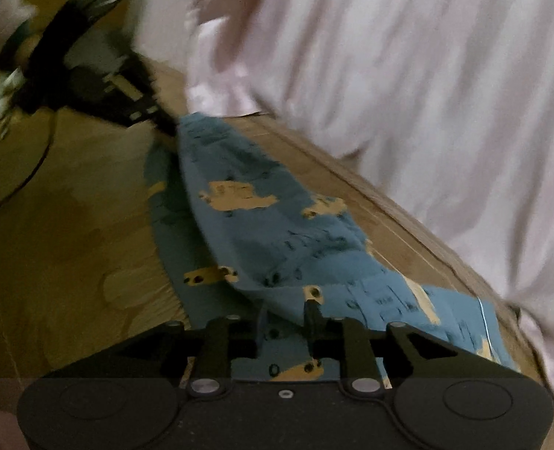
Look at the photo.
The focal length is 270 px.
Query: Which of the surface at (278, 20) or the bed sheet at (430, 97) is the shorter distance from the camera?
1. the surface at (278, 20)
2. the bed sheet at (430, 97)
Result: 2.
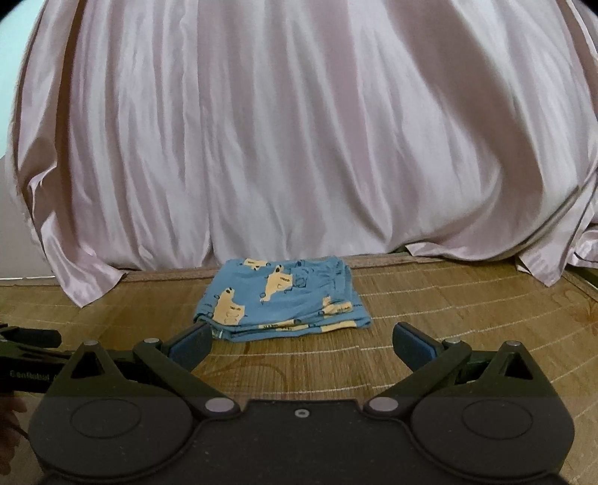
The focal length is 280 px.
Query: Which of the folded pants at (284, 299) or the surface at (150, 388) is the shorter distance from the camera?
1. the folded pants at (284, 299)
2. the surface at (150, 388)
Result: 2.
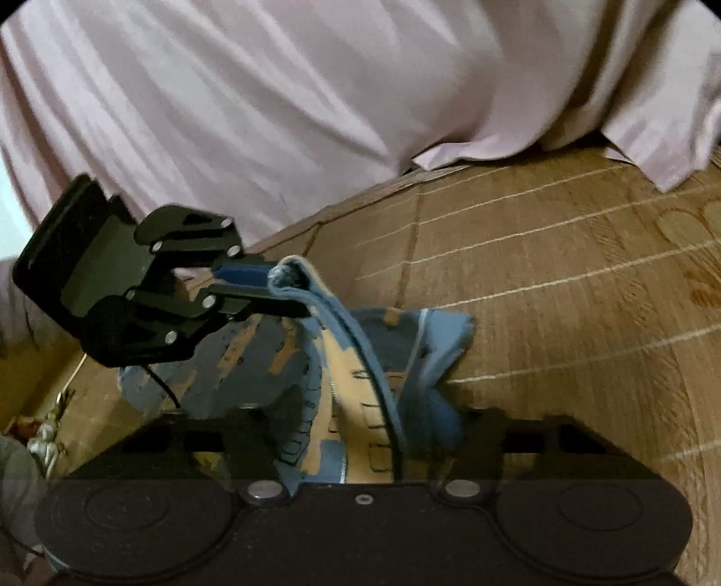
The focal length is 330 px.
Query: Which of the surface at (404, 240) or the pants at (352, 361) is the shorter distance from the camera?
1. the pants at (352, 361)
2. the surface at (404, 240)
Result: 1.
